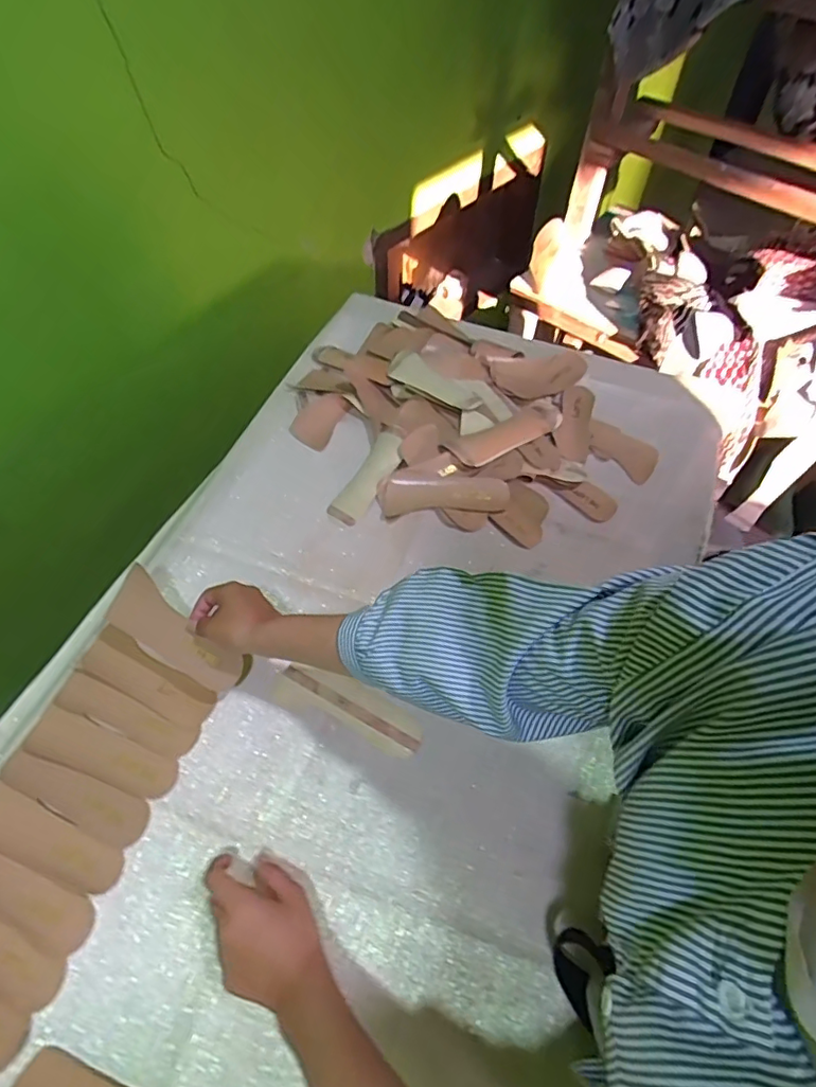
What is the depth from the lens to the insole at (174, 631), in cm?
58.0
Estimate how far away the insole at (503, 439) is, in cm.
76.8
